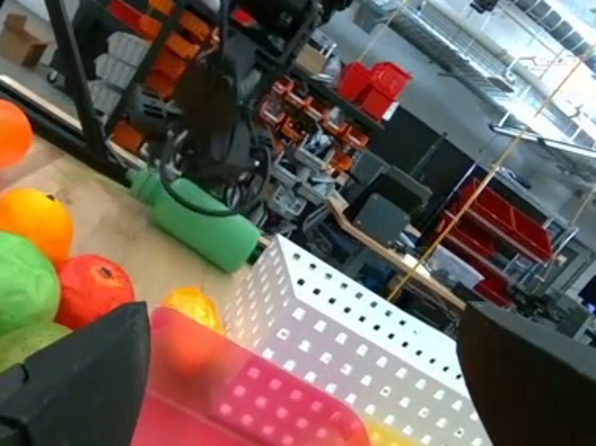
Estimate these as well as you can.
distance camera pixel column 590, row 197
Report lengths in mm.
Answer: 4834
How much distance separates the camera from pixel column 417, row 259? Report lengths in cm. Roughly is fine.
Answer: 261
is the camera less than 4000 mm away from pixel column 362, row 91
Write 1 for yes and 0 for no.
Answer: 1
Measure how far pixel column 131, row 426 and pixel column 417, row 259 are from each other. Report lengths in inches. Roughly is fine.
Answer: 102
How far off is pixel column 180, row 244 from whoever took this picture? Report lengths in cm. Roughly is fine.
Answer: 67
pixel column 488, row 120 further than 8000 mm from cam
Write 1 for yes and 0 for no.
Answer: 0
